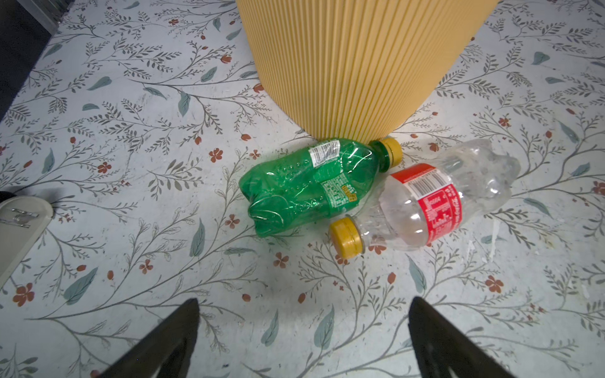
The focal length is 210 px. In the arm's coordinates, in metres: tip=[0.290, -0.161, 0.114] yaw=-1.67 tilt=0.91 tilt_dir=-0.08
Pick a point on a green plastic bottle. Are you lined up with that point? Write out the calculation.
Green plastic bottle: pixel (301, 188)
Spot straight below the gripper: (303, 304)
Offset right in the image ≈ -0.001 m
Offset up in the image ≈ 0.086 m
Image right, in the arm's axes = (cos(yaw), sin(yaw)) = (cos(-1.67), sin(-1.67)) = (-0.099, -0.995)
Image up, in the arm's axes = (-sin(yaw), cos(yaw)) = (0.995, -0.099)
Move = offset right · image right + offset up · image up = -0.001 · (-0.099, -0.995) + 0.086 · (0.995, -0.099) = (0.086, -0.008) m
Target = tip + move = (0.290, -0.161) + (0.086, -0.008) = (0.376, -0.169) m
Length of the move = √(0.086² + (-0.008)²) = 0.086 m
Lined up (within 0.02 m)? 0.086 ≥ 0.02, so no
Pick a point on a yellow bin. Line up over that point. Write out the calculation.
Yellow bin: pixel (354, 60)
Spot straight below the gripper: (303, 304)
Offset right in the image ≈ 0.036 m
Offset up in the image ≈ 0.138 m
Image right, in the arm's axes = (cos(yaw), sin(yaw)) = (cos(-1.67), sin(-1.67)) = (-0.099, -0.995)
Image up, in the arm's axes = (-sin(yaw), cos(yaw)) = (0.995, -0.099)
Move = offset right · image right + offset up · image up = 0.036 · (-0.099, -0.995) + 0.138 · (0.995, -0.099) = (0.134, -0.049) m
Target = tip + move = (0.290, -0.161) + (0.134, -0.049) = (0.424, -0.210) m
Length of the move = √(0.134² + (-0.049)²) = 0.143 m
Lined up to begin with (within 0.02 m)? 0.143 ≥ 0.02, so no
